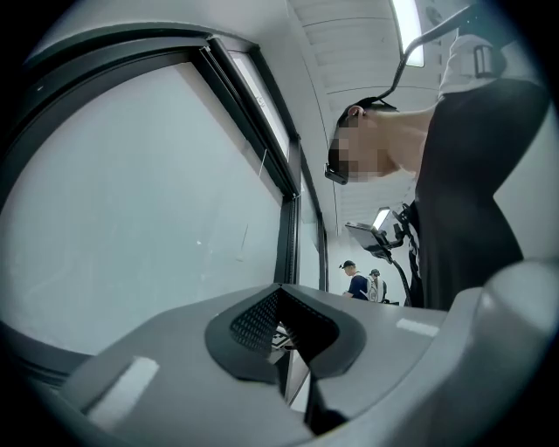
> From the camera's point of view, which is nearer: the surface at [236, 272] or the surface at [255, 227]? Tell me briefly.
The surface at [236, 272] is in front.
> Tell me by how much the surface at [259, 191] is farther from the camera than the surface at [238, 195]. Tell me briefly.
0.135 metres behind.
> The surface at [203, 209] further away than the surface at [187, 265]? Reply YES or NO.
YES
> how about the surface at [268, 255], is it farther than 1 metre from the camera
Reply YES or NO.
NO
